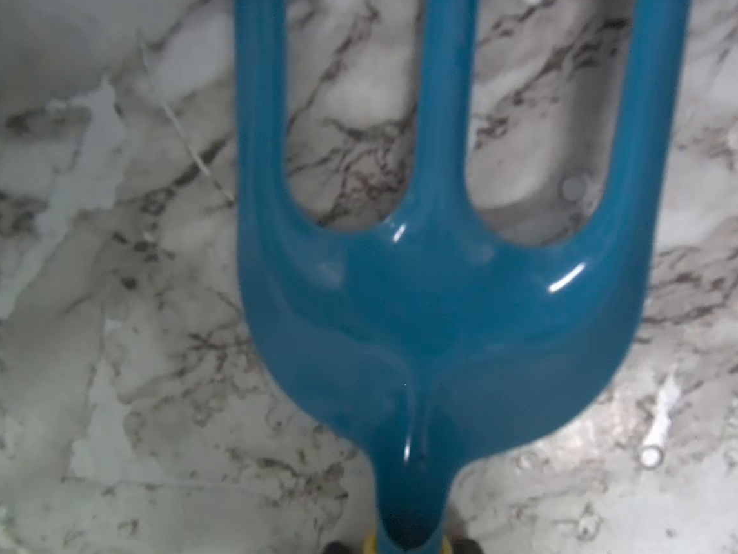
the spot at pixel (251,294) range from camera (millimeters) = 79
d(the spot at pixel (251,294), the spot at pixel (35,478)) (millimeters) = 59
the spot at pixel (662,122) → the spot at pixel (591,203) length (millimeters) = 15
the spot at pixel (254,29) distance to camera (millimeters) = 72
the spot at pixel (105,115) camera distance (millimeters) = 77
